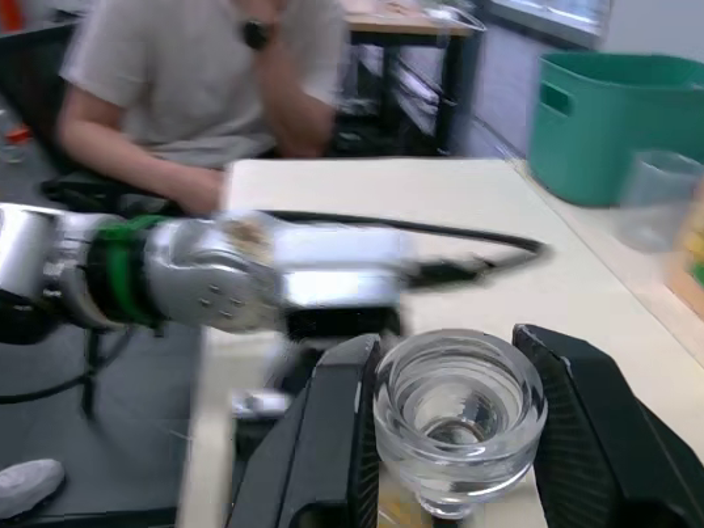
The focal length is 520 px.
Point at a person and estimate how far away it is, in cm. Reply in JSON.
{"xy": [202, 64], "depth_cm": 85.6}
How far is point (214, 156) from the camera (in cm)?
93.8
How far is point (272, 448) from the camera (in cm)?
6.7
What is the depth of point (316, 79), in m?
0.909
